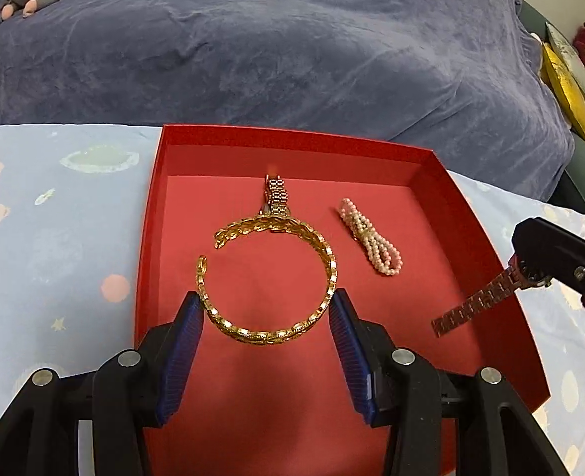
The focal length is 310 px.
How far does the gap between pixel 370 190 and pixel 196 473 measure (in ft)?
0.85

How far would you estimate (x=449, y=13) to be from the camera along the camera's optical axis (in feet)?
2.78

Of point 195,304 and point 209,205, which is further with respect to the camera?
point 209,205

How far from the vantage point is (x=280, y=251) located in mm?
214

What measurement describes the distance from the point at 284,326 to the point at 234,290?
0.125 ft

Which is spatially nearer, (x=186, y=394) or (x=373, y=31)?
(x=186, y=394)

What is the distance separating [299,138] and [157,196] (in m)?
0.12

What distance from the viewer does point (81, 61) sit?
52.1 centimetres

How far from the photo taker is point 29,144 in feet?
0.69

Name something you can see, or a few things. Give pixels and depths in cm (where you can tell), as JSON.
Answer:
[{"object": "red tray", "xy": [462, 240], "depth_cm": 23.3}, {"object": "pink pearl bracelet", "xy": [371, 241]}, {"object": "gold watch", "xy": [277, 191], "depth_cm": 22.9}, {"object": "light blue patterned cloth", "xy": [17, 256], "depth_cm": 15.3}, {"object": "gold open bangle", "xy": [328, 265]}]

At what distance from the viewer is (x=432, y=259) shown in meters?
0.25

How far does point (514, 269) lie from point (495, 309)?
0.11m

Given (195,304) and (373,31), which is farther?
(373,31)

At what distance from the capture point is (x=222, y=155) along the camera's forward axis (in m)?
0.23

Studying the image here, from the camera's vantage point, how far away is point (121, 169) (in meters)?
0.22

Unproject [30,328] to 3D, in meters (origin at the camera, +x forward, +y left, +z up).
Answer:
(0.132, 0.158, -0.059)

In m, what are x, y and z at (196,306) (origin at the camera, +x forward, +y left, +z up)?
(0.108, 0.035, -0.025)

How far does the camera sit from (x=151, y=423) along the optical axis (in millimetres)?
61
